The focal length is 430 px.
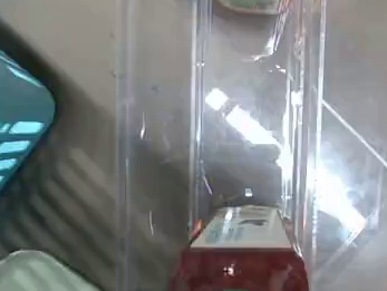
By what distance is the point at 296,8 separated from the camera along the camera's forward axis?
39.0cm

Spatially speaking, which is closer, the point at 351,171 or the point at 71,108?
the point at 351,171

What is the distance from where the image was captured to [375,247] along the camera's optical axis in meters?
0.38

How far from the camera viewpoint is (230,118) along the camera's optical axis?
394 millimetres

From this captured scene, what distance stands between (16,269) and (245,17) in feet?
1.01

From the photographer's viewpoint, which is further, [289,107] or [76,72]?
[76,72]

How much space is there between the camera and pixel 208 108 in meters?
0.40

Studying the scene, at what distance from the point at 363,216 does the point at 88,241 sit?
0.835 ft

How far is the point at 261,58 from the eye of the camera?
39.2cm

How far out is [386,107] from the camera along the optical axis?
378 millimetres

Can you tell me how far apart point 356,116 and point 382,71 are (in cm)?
4.8

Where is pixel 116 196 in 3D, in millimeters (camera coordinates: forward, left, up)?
(406, 69, -48)

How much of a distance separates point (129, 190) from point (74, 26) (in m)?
0.15

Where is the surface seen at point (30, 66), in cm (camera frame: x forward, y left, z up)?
(41.9, 14.3, 6.9)

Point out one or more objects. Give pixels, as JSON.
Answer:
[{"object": "tea bottle", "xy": [242, 276]}]

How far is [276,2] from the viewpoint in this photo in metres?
0.30

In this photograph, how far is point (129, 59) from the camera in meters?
0.41
